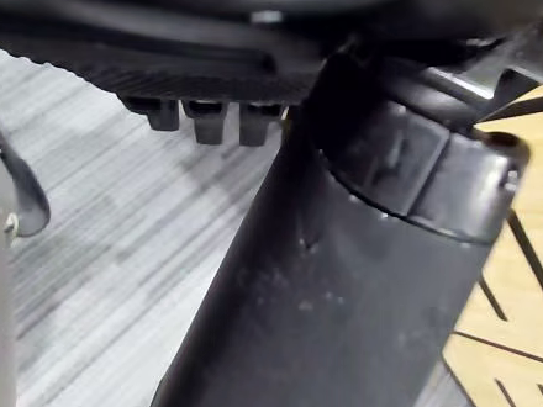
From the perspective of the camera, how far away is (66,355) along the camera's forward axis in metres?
0.56

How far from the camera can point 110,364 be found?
1.933ft

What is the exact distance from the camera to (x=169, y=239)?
0.61 meters

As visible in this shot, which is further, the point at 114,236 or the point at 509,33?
the point at 114,236

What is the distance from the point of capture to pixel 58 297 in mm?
548

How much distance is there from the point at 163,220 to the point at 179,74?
0.57 m

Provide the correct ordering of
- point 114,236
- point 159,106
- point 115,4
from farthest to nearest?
point 114,236 → point 159,106 → point 115,4

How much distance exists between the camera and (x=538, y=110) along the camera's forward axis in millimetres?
356

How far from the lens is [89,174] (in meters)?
0.55

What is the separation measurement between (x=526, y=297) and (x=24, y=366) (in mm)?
743

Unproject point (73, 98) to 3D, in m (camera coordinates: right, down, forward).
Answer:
(-0.294, -0.156, 0.527)

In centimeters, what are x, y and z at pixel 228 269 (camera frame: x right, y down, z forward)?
(-0.8, 1.2, 6.7)

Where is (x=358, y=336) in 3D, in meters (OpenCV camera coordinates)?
(0.013, 0.021, 0.059)

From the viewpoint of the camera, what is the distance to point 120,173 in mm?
567

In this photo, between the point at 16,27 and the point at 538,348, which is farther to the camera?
the point at 538,348

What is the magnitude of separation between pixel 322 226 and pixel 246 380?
0.093ft

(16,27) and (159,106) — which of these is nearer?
(16,27)

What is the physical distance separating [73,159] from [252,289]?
22.22 inches

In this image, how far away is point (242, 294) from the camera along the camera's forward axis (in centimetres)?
6.2

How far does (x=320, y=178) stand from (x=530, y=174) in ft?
1.46

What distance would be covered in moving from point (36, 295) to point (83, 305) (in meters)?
0.07

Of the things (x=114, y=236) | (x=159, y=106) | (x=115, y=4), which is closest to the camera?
(x=115, y=4)

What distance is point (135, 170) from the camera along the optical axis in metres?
0.58
